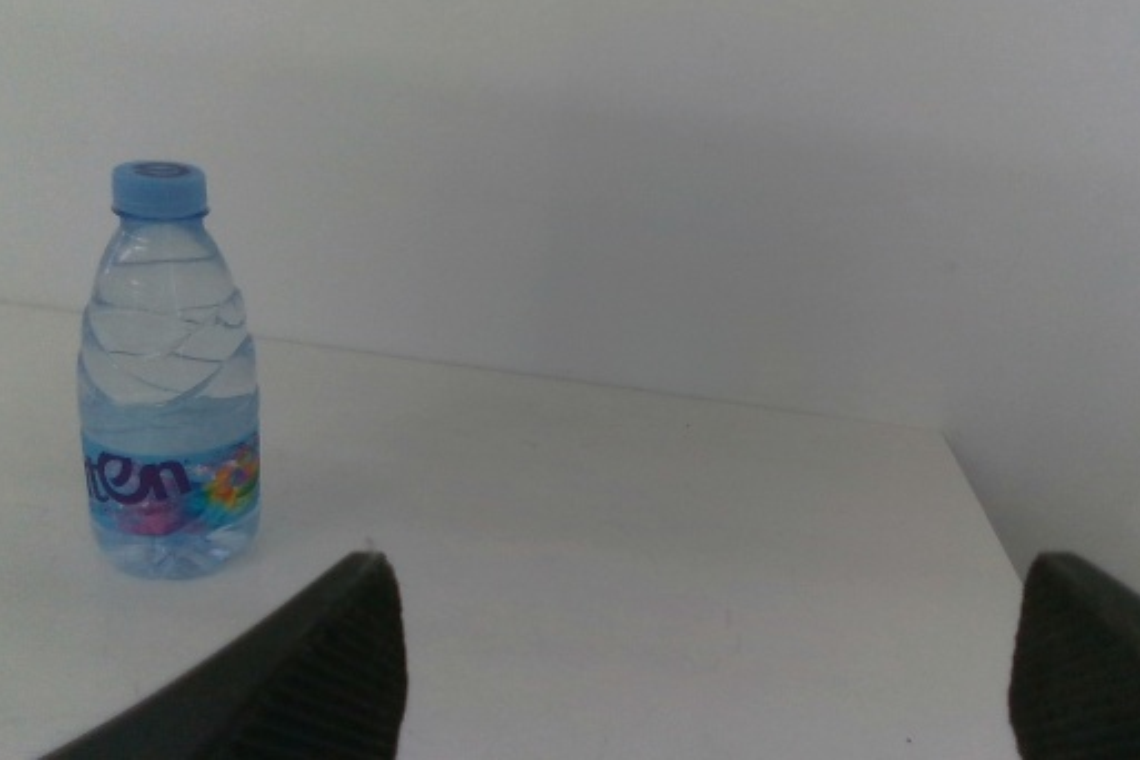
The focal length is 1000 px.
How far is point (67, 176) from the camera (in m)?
0.611
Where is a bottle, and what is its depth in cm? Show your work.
Pixel: (165, 374)
Edges: (168, 163), (168, 576)
Size in the image = 576 - 163 = 413 px
Real size: about 16.5 cm
Depth = focal length * real size / size in the image = 1000 * 16.5 / 413 = 40.0 cm
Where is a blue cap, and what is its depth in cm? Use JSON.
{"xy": [161, 192], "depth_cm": 36.7}
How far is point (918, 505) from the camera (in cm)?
58.0
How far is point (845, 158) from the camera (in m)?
0.602
